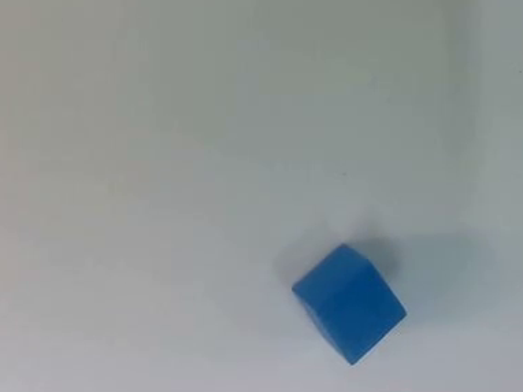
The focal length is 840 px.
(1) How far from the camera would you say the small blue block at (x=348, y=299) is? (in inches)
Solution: 12.9 inches
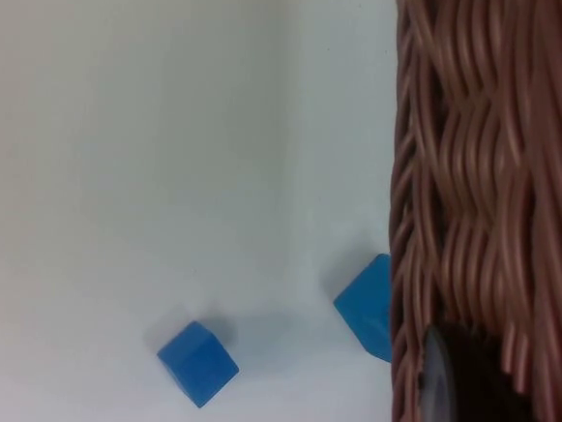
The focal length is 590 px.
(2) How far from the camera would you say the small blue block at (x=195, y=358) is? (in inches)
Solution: 12.7 inches
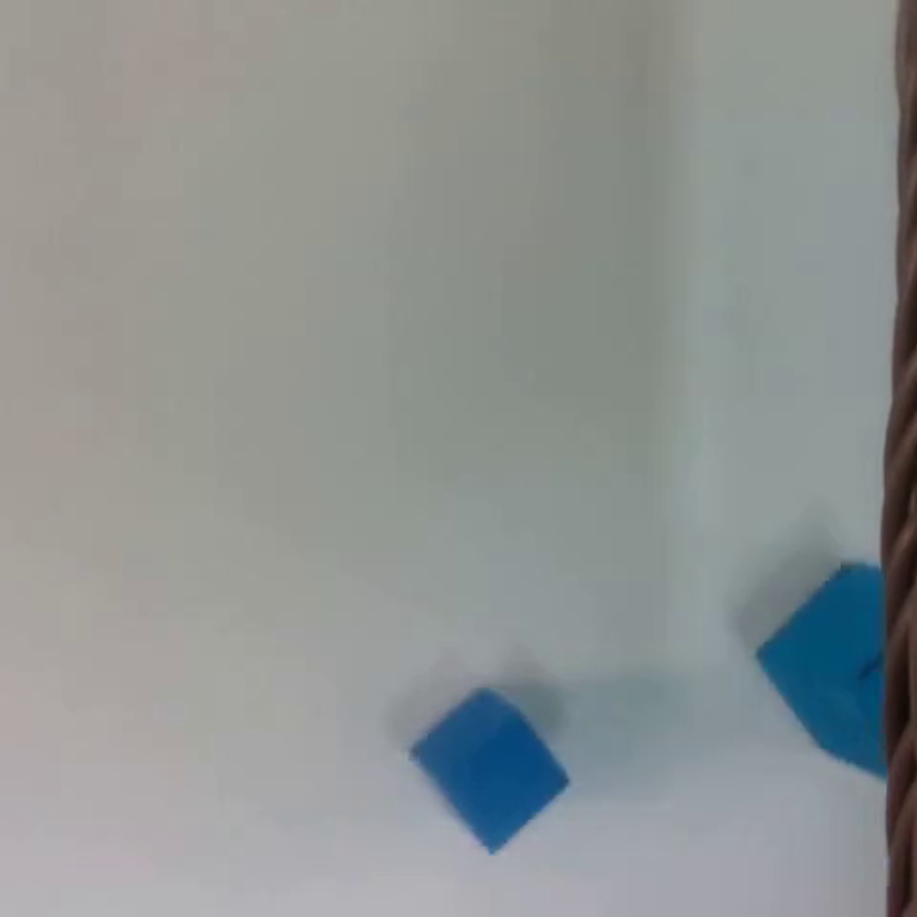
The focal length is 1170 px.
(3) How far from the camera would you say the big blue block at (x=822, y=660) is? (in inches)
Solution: 15.0 inches
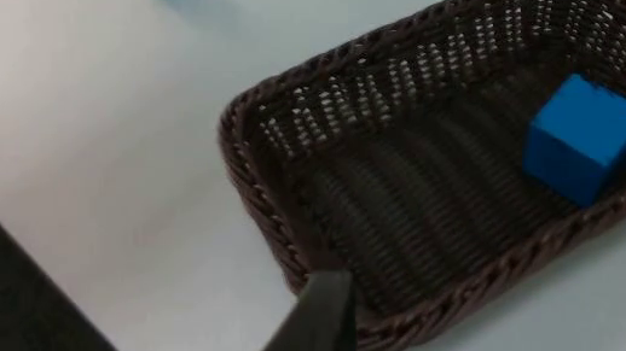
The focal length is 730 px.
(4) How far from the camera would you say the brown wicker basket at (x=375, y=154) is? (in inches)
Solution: 19.3 inches
